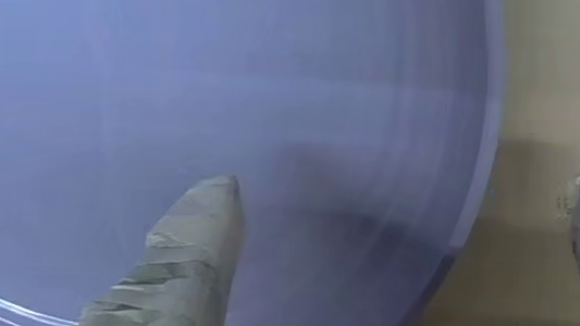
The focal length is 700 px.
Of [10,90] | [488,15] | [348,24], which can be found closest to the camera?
[488,15]

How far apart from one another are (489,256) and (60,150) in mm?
107

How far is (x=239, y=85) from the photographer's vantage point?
163 mm

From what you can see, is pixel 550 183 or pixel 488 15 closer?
pixel 488 15

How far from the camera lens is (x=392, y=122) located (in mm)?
153

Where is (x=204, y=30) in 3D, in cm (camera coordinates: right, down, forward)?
(-1.8, -2.8, 16.0)

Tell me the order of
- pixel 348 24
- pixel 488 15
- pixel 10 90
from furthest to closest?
1. pixel 10 90
2. pixel 348 24
3. pixel 488 15

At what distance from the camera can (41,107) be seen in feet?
0.581

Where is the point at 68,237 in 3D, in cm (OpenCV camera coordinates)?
(-5.7, 2.0, 18.7)

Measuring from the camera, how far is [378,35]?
0.147 metres

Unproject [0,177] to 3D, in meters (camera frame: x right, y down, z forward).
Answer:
(-0.073, 0.004, 0.186)

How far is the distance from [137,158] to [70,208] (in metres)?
0.025

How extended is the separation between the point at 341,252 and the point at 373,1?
2.28 inches

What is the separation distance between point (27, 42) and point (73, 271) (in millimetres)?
58

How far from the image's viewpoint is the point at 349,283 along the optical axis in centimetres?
16.6

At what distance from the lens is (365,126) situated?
156 mm

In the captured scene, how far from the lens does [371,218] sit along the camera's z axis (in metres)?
0.161

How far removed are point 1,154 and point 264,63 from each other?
7.4 centimetres

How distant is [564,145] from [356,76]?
47mm

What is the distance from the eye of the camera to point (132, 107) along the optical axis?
0.172m

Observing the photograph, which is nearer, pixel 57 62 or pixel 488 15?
pixel 488 15

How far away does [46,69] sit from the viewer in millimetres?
173
